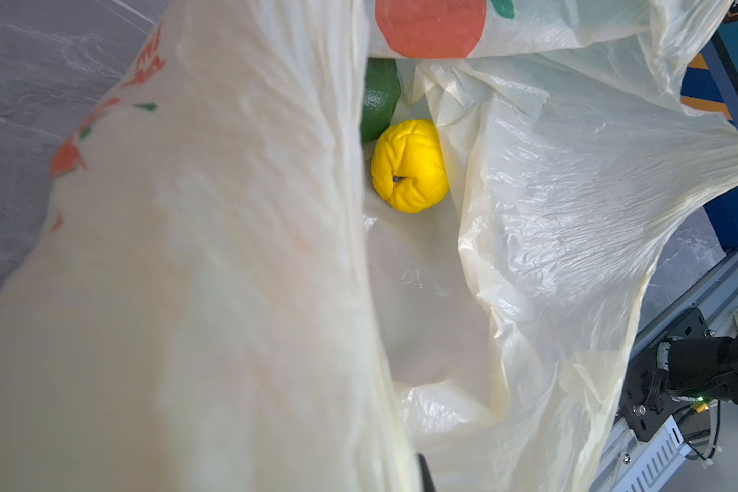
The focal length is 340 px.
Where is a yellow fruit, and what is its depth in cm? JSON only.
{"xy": [408, 169], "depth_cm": 25.4}
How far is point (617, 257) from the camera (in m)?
0.200
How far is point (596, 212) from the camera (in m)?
0.205
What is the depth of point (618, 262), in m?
0.199
